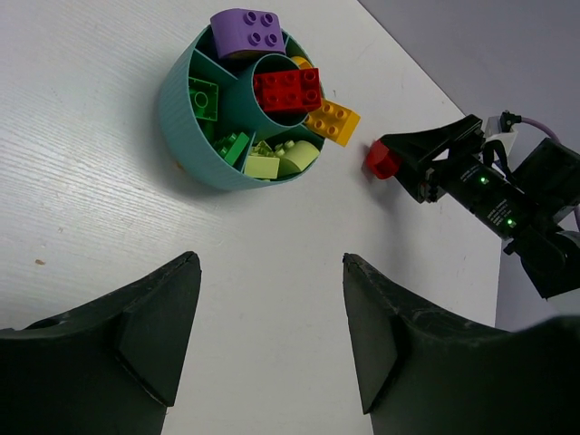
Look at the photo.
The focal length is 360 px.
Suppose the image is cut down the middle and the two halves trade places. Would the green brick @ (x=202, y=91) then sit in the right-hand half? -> Yes
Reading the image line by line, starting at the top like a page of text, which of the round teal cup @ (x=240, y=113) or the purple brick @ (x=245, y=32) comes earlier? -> The purple brick
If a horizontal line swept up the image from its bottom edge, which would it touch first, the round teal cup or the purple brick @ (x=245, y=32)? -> The round teal cup
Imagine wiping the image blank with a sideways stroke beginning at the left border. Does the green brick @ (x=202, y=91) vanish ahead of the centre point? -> Yes
